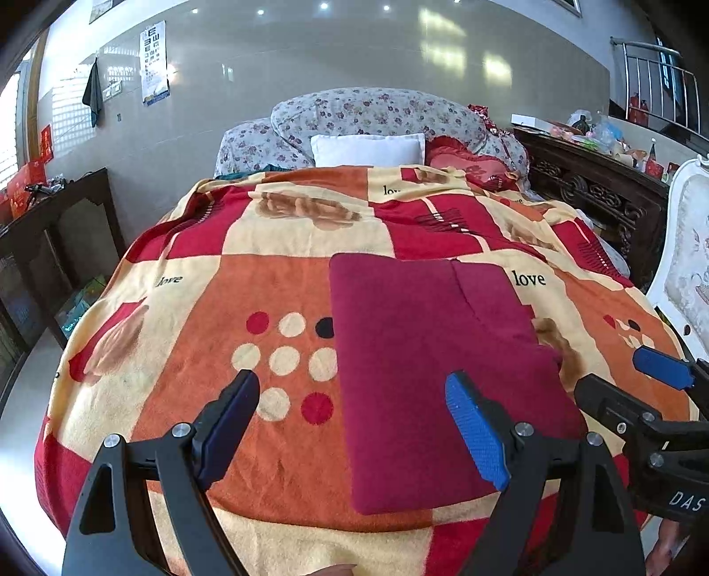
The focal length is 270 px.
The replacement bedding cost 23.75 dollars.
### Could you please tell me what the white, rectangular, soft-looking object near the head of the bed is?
It is a white pillow.

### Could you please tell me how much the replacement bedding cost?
23.75 dollars

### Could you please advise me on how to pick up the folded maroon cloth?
Pinch it gently through all of its layers and lift it slowly so that it stays folded.

### Between the spot at <306, 324> and the spot at <320, 185>, which is nearer the lens?
spot at <306, 324>

### Is the blanket at pixel <200, 310> located more distant from the camera compared to the maroon garment at pixel <426, 368>?
Yes.

### Estimate depth: the spot at <139, 422>. Measure in centimeters. Leave out the unit.
17.9

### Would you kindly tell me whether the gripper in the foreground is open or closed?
The gripper is open, with its fingers spread apart.

